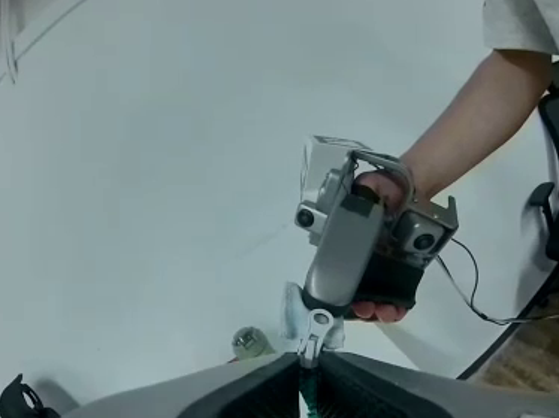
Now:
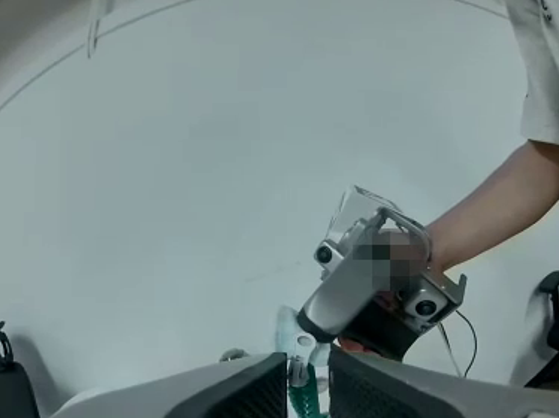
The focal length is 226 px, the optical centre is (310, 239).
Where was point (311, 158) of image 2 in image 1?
[270, 116]
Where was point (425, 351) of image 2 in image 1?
[430, 284]
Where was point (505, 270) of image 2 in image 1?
[492, 190]
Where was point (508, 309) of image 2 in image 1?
[502, 227]
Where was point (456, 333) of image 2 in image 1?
[455, 262]
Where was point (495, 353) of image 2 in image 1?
[497, 271]
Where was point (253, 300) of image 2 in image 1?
[249, 275]
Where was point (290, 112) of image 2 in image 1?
[236, 73]
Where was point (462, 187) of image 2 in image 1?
[434, 113]
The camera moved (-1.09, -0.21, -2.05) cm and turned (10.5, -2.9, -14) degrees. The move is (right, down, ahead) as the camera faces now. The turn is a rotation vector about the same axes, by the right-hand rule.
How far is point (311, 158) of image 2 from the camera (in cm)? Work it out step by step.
In image 1: (270, 116)
Lens distortion: too large to triangulate
Depth ~ 65.6 cm
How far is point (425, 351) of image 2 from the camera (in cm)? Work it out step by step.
In image 1: (430, 284)
Lens distortion: too large to triangulate
Depth ~ 70.1 cm
